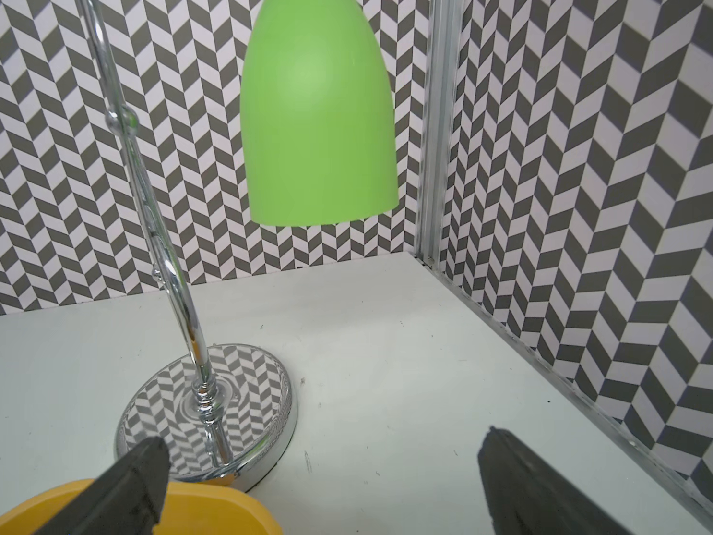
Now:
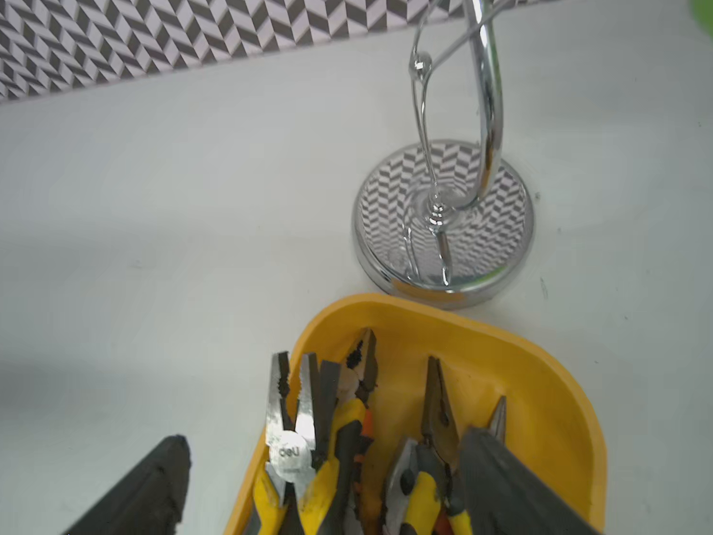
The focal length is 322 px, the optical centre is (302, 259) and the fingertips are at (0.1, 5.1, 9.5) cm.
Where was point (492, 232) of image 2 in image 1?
[256, 410]
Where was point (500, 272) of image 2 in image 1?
[262, 445]
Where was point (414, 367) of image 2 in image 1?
out of view
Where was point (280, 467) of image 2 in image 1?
out of view
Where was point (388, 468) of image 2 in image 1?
out of view
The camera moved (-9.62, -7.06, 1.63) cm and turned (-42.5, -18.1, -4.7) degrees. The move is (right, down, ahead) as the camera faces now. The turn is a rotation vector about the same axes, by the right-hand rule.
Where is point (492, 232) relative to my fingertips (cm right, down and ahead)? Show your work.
Match in image 1: (256, 410)
Lens distortion: small
With the camera's turn undone = (256, 410) rotated by (42.5, 18.1, 4.7) degrees = (362, 157)
Shift in x = 362 − 492 = -130 px
Pixels from centre = 362 − 302 = 60 px
Depth = (focal length × move right − pixels from centre × move ahead) ÷ shift = (322 × (-9.62) − 60 × 1.63) ÷ (-130) = (-3097.64 − 97.8) ÷ (-130) = -3195.44 ÷ (-130) = 24.6 cm
Right of the camera = (x − centre x) × depth ÷ focal length = (492 − 302) × 24.6 ÷ 322 = 14.5 cm
Down from the camera = (y − centre y) × depth ÷ focal length = (232 − 259) × 24.6 ÷ 322 = -2.1 cm
Offset = (right, down, depth) − fingertips = (14.5, -2.1, 24.6) − (0.1, 5.1, 9.5) = (14.4, -7.2, 15.1) cm
Is that point where the fingertips would close? no
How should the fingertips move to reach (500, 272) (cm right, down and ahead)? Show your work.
Match in image 1: (262, 445)
Lens distortion: small
With the camera's turn undone = (262, 445) rotated by (42.5, 18.1, 4.7) degrees = (364, 187)
Shift in x = 364 − 500 = -136 px
Pixels from centre = 364 − 302 = 62 px
Depth = (focal length × move right − pixels from centre × move ahead) ÷ shift = (322 × (-9.62) − 62 × 1.63) ÷ (-136) = (-3097.64 − 101.06) ÷ (-136) = -3198.7 ÷ (-136) = 23.5 cm
Right of the camera ≈ 14.4 cm
Down from the camera ≈ 0.8 cm
Offset = (right, down, depth) − fingertips = (14.4, 0.8, 23.5) − (0.1, 5.1, 9.5) = (14.3, -4.3, 14.0) cm
Is that point where the fingertips would close? no
